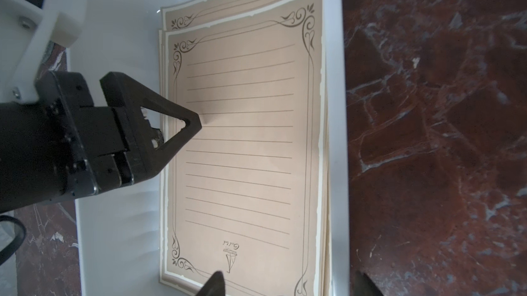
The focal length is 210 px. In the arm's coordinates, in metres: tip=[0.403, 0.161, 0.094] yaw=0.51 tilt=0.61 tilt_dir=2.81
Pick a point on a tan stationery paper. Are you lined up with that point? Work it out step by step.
Tan stationery paper: at (242, 206)
Spot straight below the gripper: (330, 227)
Offset right in the image ~ -0.084 m
Offset up in the image ~ 0.006 m
Image right, in the arm's axes = (cos(yaw), sin(yaw)) = (cos(0.51), sin(0.51)) = (0.873, 0.488)
Image up, in the arm's axes = (-sin(yaw), cos(yaw)) = (-0.488, 0.873)
Move = offset right * image right + offset up * image up = -0.084 * (0.873, 0.488) + 0.006 * (-0.488, 0.873) = (-0.076, -0.036) m
New position = tip + move = (0.403, 0.161) + (-0.076, -0.036) = (0.327, 0.125) m
Distance to move = sqrt((-0.076)**2 + (-0.036)**2) = 0.084 m
Lined up (within 0.02 m)? 0.084 >= 0.02, so no
